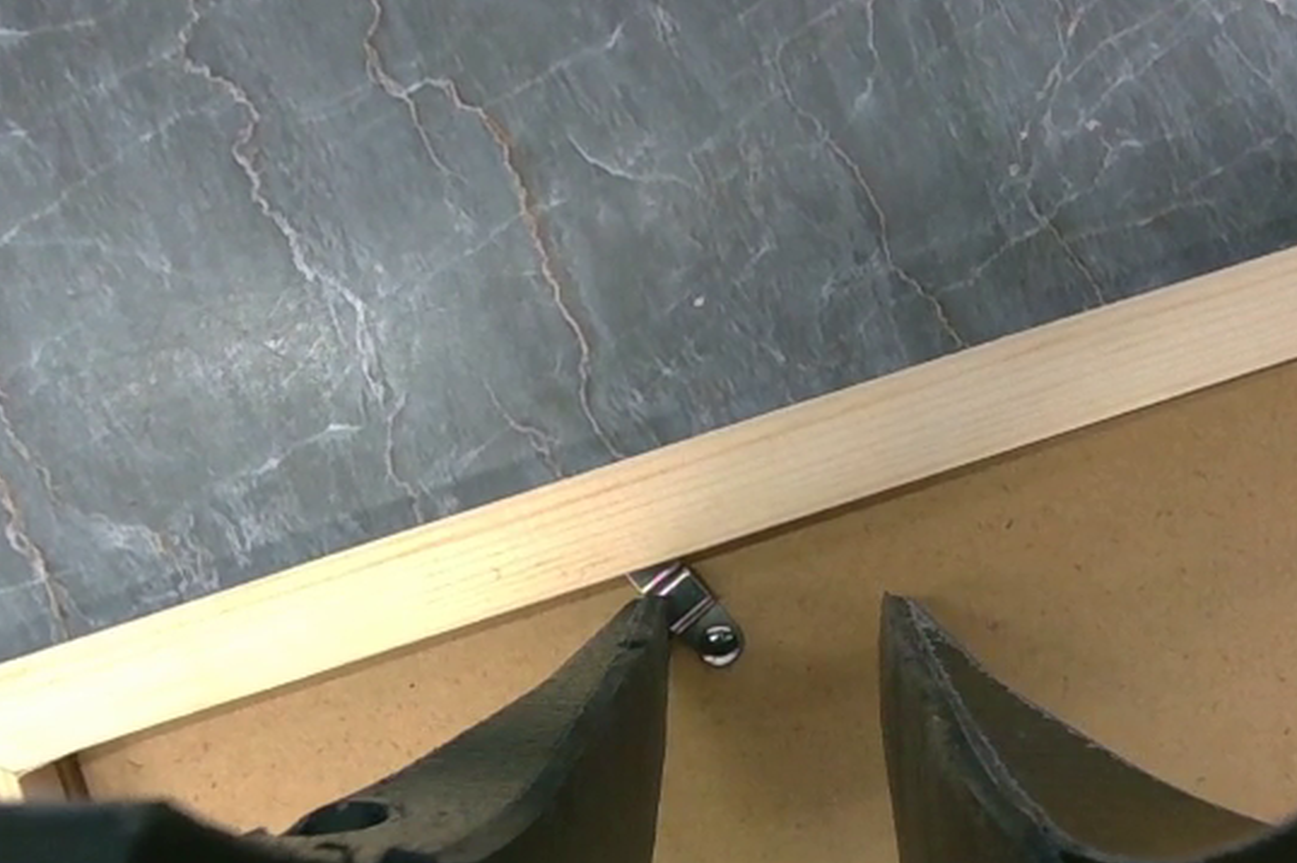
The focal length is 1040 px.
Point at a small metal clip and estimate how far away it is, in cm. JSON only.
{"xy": [707, 627], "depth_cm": 16.2}
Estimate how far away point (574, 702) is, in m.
0.10
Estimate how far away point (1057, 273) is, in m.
0.17
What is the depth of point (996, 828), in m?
0.07
